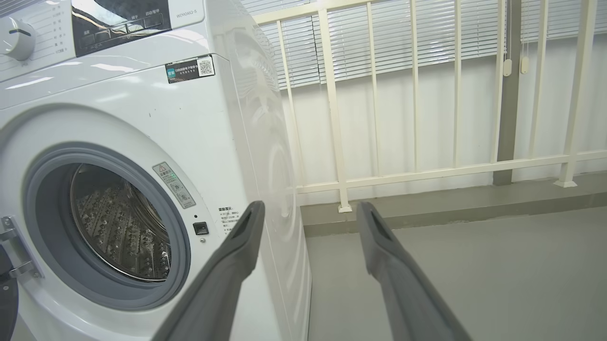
If you measured straight from the cream railing seen at (x=417, y=94) to the point at (x=409, y=120) with a ruler, what would you get? Round it. Answer in a sentence.
A string stretched from the cream railing seen at (x=417, y=94) to the point at (x=409, y=120) would measure 13 centimeters.

How far away from the viewer does the point at (x=347, y=218) sit? Round it. Answer in a sentence.
Along the camera's viewing axis, the point at (x=347, y=218) is 122 centimeters out.

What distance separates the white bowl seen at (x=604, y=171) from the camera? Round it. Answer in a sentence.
I can't find the white bowl in this picture.

